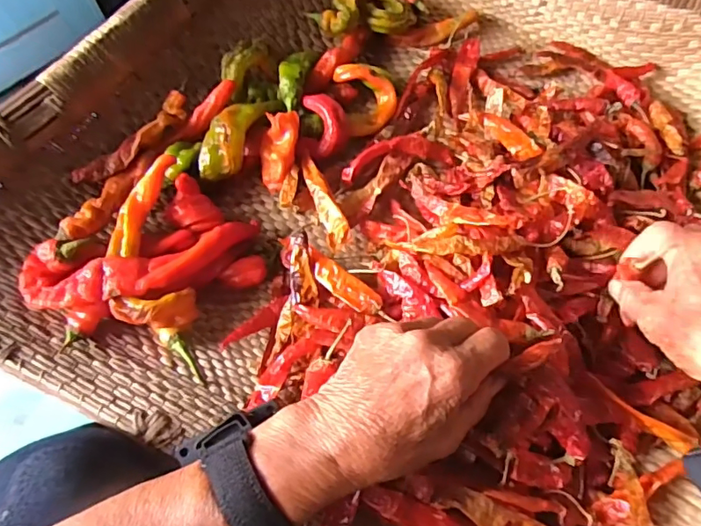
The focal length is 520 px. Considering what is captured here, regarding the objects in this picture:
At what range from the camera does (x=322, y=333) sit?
1.218 ft

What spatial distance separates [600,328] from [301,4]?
16.96 inches

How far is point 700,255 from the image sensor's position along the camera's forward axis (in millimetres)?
295

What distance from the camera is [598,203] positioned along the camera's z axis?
0.400 metres

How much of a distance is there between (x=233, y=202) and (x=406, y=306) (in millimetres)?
200

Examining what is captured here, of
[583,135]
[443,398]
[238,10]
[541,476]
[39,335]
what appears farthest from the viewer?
[238,10]

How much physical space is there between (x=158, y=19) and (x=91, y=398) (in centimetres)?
31.9

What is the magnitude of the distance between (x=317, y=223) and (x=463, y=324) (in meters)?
0.194

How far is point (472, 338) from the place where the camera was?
0.291m

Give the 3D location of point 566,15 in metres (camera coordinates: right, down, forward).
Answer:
(0.222, -0.254, 0.535)

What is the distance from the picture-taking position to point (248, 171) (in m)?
0.495

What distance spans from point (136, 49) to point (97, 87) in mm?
47

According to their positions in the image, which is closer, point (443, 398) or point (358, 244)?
point (443, 398)

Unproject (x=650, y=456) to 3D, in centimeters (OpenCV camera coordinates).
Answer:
(20.8, 13.4, 36.1)

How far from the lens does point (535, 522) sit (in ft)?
1.073

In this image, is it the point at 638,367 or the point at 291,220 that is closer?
the point at 638,367

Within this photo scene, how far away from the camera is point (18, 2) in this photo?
0.917 meters

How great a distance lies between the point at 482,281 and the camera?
13.91 inches

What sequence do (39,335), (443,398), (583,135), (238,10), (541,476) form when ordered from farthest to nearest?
1. (238,10)
2. (583,135)
3. (39,335)
4. (541,476)
5. (443,398)

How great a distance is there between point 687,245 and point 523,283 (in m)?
0.096

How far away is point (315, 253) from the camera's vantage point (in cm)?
40.2

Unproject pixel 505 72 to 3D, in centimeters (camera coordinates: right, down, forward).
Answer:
(16.4, -20.2, 55.1)

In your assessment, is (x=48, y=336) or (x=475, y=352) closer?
(x=475, y=352)
